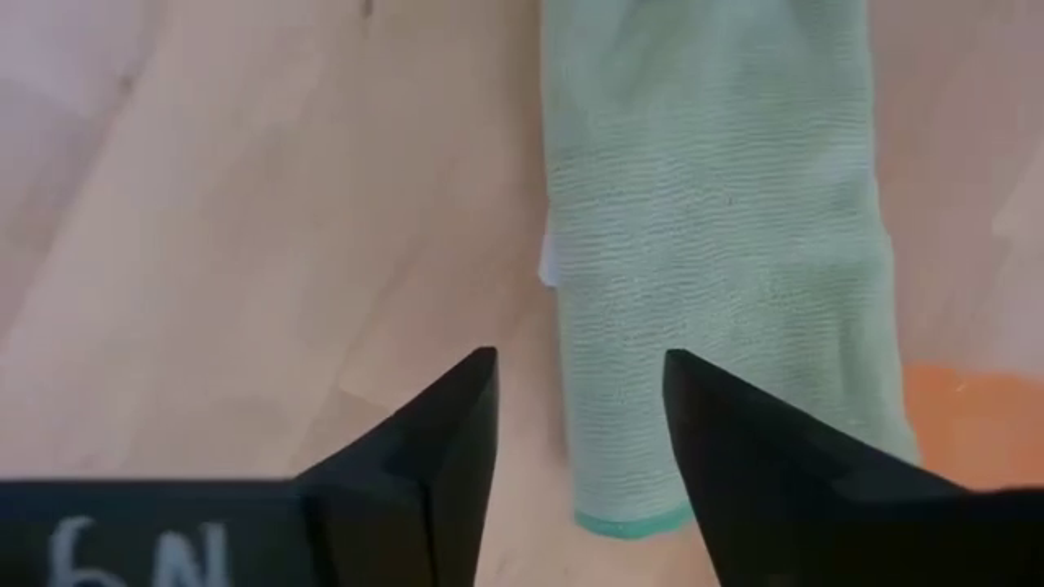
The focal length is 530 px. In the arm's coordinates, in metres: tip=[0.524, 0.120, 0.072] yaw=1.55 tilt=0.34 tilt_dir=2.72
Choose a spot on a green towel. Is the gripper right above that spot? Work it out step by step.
Green towel: pixel (723, 247)
Spot straight below the gripper: (514, 331)
Gap right in the image ~ 0.066 m
Gap up in the image ~ 0.031 m
Image right, in the arm's axes = (cos(yaw), sin(yaw)) = (cos(1.55), sin(1.55)) = (0.021, 1.000)
Image up, in the arm's axes = (-sin(yaw), cos(yaw)) = (-1.000, 0.021)
Move = gap right * image right + gap up * image up = 0.066 * (0.021, 1.000) + 0.031 * (-1.000, 0.021) = (-0.030, 0.067) m
Goal = tip + move = (0.524, 0.120) + (-0.030, 0.067) = (0.494, 0.187) m
Distance to move = sqrt((-0.030)**2 + 0.067**2) = 0.073 m
Lined up (within 0.02 m)? 0.073 >= 0.02, so no
